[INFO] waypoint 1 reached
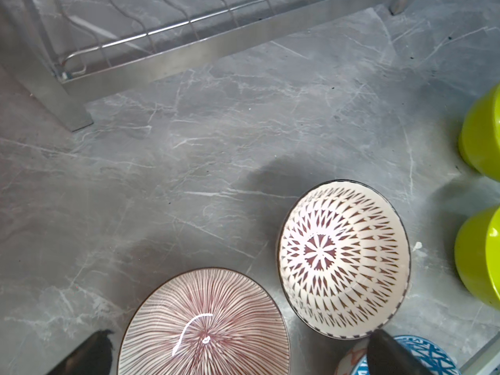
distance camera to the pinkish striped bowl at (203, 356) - 210 mm.
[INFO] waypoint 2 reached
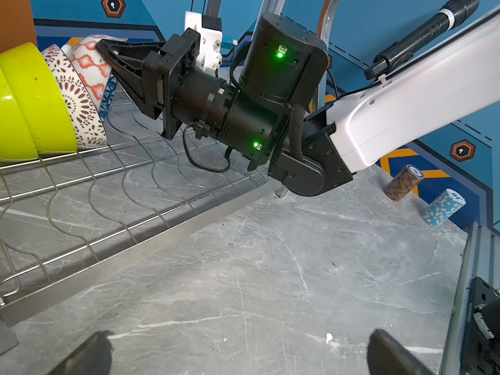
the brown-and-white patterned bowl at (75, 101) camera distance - 272 mm.
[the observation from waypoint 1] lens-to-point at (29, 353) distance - 195 mm.
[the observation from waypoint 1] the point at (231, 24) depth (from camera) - 283 mm.
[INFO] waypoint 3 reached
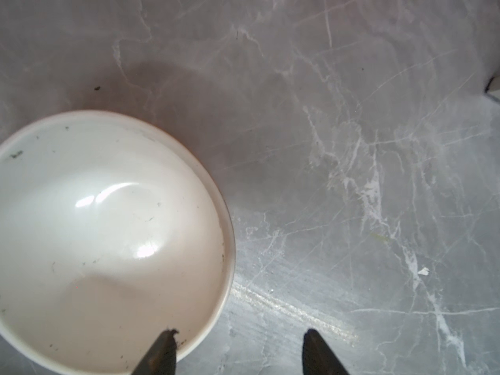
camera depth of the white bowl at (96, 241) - 161 mm.
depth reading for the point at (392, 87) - 171 mm.
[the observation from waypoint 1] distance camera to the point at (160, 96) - 253 mm.
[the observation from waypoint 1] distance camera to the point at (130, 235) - 226 mm.
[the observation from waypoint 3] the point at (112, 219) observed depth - 163 mm.
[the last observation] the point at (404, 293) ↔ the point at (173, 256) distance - 164 mm.
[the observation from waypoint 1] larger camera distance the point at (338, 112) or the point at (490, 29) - The point at (490, 29).
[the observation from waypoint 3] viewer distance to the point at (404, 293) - 192 mm.
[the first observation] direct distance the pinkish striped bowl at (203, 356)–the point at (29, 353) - 132 mm.
